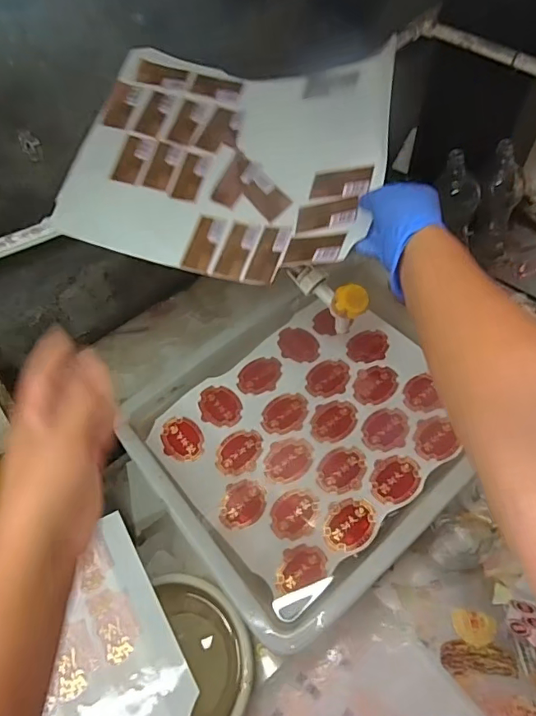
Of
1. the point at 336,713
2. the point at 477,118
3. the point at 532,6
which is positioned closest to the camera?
the point at 336,713

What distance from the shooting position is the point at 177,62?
25.39 inches

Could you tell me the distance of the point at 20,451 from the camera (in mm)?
287

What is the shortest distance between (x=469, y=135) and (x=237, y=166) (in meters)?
0.502

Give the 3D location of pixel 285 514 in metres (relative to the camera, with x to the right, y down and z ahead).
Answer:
(0.022, 0.196, 0.606)

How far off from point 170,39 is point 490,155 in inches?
21.70

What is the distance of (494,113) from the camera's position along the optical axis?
79.8 centimetres

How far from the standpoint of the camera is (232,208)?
0.572 m

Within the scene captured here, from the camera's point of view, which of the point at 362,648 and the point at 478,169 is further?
the point at 478,169

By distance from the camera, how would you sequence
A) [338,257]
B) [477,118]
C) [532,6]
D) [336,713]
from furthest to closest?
[477,118] > [532,6] > [336,713] > [338,257]

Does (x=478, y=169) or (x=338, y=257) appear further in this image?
(x=478, y=169)

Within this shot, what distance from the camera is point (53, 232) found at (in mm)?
581

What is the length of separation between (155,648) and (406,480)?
34.5 cm

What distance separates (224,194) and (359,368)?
306 millimetres

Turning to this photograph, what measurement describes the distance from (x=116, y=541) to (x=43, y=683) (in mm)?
322

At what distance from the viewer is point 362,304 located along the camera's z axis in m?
0.566

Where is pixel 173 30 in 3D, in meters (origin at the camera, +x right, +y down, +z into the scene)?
(-0.133, -0.462, 0.684)

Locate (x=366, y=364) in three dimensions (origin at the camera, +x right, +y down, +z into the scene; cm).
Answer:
(14.3, 0.9, 70.6)

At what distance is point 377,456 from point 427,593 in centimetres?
19.6

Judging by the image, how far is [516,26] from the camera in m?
0.721

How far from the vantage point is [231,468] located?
0.642 meters

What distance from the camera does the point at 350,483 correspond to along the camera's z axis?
613 mm
